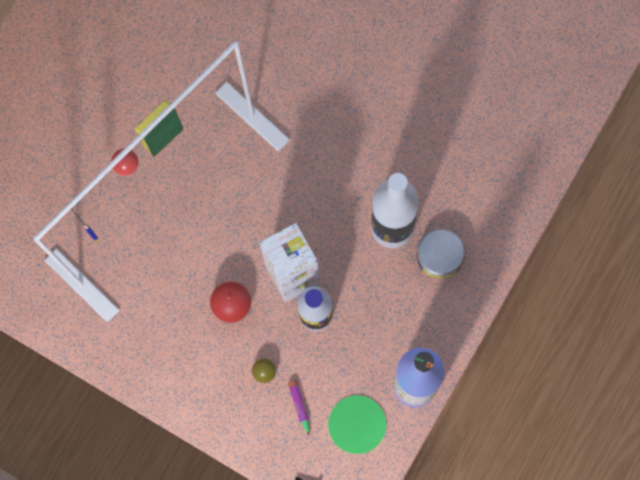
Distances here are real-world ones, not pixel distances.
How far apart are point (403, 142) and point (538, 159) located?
0.24m

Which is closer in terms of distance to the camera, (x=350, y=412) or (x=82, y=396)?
(x=350, y=412)

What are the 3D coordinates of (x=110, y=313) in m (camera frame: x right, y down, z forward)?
(-0.367, 0.129, 2.430)

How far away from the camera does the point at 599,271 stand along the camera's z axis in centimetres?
309.3

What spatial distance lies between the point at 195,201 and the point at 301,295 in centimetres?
30.0

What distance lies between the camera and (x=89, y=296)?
243.7cm

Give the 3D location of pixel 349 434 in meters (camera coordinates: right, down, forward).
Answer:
(0.051, 0.334, 2.380)

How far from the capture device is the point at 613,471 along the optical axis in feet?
9.82

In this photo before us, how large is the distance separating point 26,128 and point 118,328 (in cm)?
41.0

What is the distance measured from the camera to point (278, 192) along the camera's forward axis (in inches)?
97.83

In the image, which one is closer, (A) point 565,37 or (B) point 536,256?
(A) point 565,37

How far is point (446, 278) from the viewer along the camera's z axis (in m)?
2.44

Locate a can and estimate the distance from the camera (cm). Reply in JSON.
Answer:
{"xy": [441, 253], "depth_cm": 241.7}

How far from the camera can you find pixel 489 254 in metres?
2.45

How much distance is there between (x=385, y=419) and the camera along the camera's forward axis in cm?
238.5

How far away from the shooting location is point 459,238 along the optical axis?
242.3 centimetres

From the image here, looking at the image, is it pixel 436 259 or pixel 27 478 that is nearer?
pixel 436 259

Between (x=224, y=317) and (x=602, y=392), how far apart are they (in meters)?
1.03

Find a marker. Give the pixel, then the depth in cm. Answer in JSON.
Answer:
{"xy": [299, 405], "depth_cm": 238.1}
